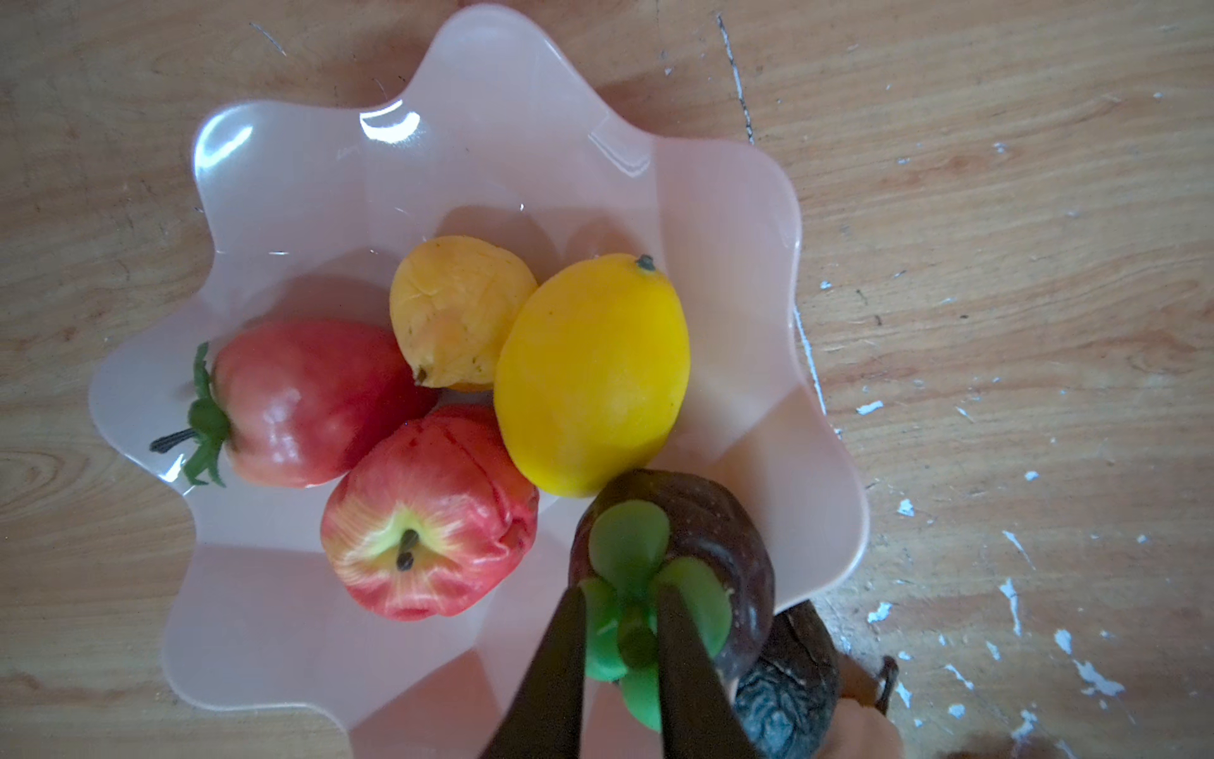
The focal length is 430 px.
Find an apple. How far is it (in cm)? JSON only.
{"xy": [428, 520], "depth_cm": 13.1}
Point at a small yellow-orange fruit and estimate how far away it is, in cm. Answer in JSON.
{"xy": [461, 310], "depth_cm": 14.3}
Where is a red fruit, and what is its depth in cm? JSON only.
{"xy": [303, 402], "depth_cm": 14.4}
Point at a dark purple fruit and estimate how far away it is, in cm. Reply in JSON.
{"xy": [736, 560], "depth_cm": 10.2}
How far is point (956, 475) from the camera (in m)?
0.179
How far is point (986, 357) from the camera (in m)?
0.176
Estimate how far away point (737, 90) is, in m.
0.183
